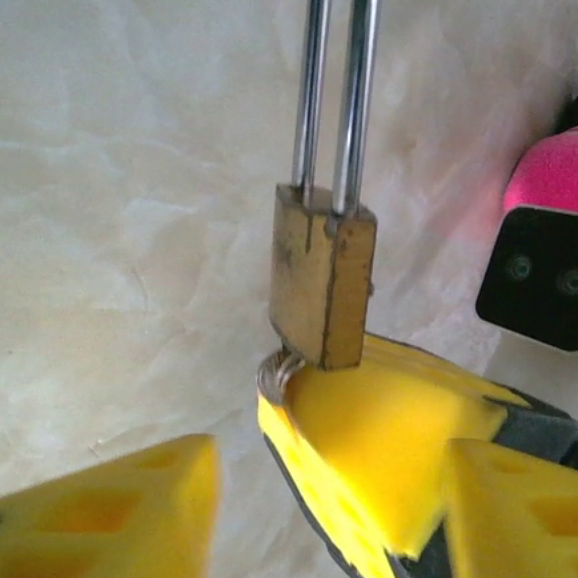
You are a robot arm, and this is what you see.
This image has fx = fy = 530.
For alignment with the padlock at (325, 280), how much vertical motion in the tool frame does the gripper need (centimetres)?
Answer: A correction of 4 cm up.
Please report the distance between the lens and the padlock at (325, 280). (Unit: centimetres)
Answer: It's 8 cm away.
